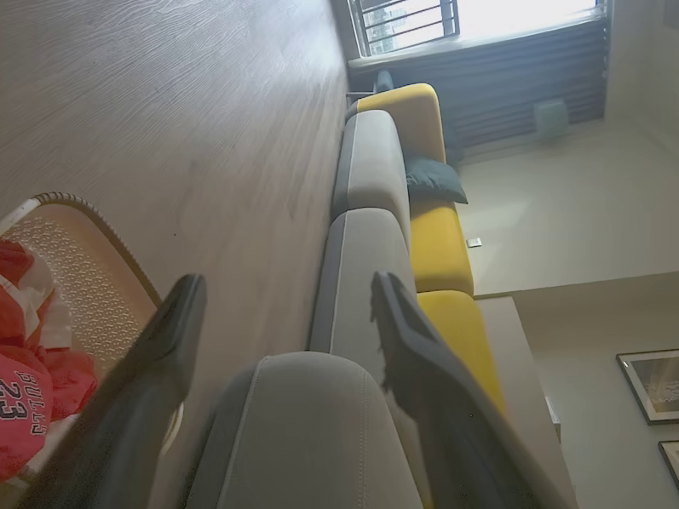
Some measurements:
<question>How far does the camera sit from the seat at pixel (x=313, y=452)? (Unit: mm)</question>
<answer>677 millimetres</answer>
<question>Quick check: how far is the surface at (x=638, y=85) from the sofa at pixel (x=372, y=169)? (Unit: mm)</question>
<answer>2553 millimetres</answer>
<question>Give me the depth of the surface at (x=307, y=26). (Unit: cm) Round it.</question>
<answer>228 centimetres</answer>
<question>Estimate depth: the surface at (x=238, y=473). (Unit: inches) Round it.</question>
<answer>26 inches</answer>
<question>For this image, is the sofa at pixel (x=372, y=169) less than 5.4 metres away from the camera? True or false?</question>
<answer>true</answer>
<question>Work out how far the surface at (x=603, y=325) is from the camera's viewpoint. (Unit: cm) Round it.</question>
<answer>241 centimetres</answer>
